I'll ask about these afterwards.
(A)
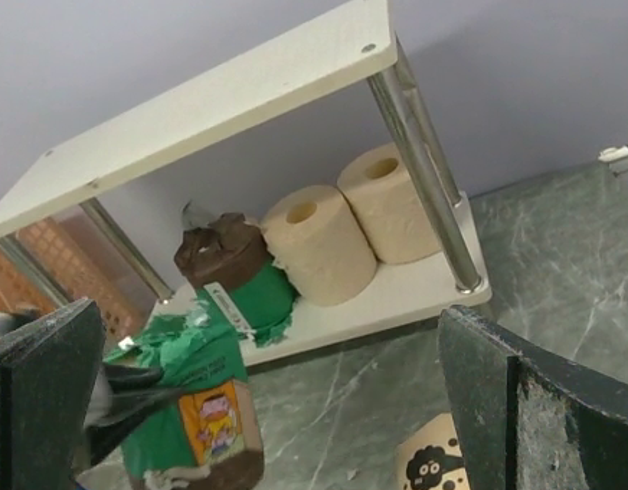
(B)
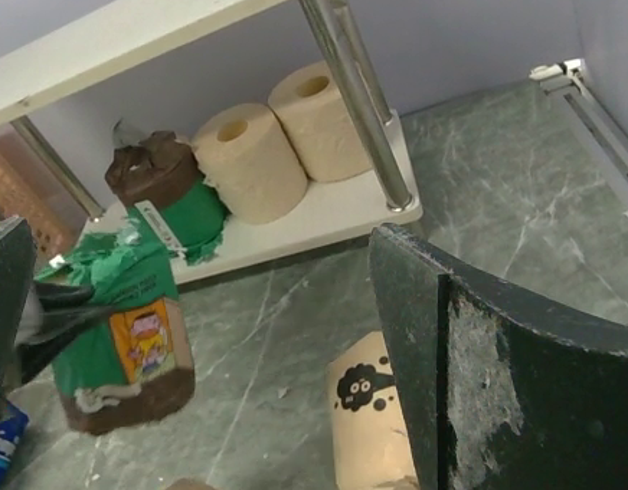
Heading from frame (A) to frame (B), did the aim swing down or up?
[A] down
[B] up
[A]

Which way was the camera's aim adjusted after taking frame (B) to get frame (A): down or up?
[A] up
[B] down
[A]

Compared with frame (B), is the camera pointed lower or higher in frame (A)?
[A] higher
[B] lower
[A]

